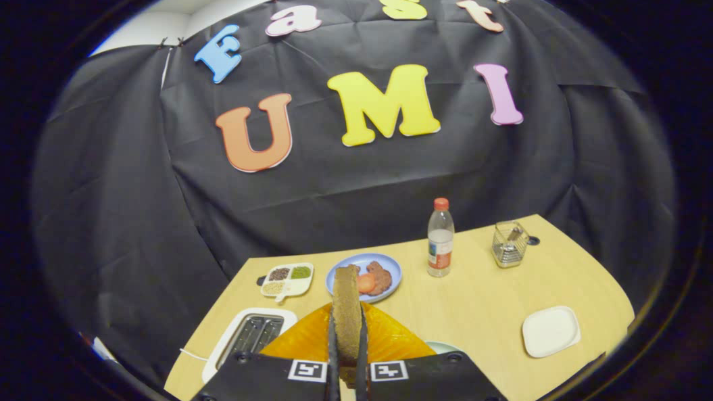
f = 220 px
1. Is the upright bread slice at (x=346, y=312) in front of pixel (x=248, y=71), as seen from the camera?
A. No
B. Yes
B
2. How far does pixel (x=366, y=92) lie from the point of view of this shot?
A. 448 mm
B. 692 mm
B
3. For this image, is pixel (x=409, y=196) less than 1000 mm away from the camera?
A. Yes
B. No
A
